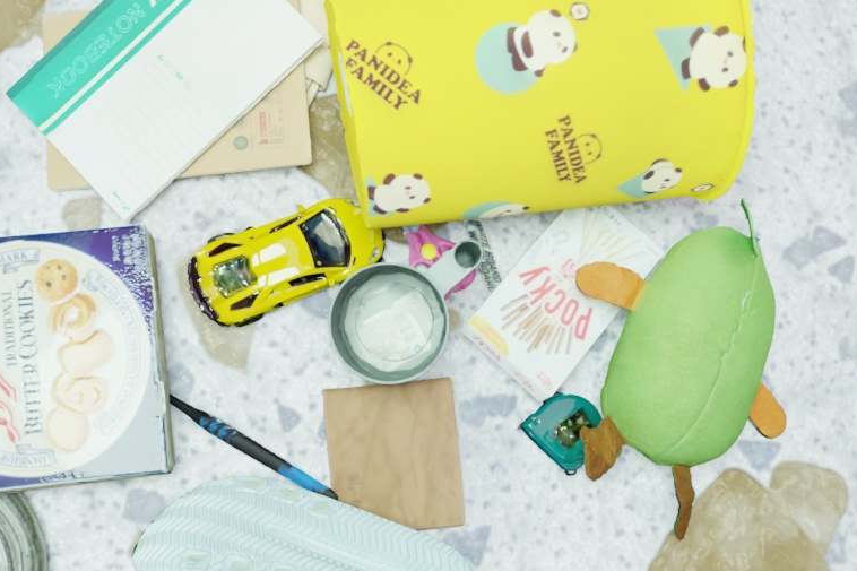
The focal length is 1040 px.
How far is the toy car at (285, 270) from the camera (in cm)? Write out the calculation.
Opposite edges: (200, 307), (381, 230)
Actual size ≈ 15.2 cm
Size in the image = √((381 − 200)² + (307 − 230)²) = 197 px
Depth = focal length × actual size / size in the image = 1040 × 15.2 / 197 = 80.2 cm
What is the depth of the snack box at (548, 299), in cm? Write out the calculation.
Opposite edges: (628, 219), (504, 370)
Actual size ≈ 15.2 cm
Size in the image = √((628 − 504)² + (370 − 219)²) = 195 px
Depth = focal length × actual size / size in the image = 1040 × 15.2 / 195 = 81.1 cm
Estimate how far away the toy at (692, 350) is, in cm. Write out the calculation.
Opposite edges: (744, 202), (679, 539)
Actual size ≈ 25.7 cm
Size in the image = √((744 − 679)² + (539 − 202)²) = 343 px
Depth = focal length × actual size / size in the image = 1040 × 25.7 / 343 = 77.9 cm
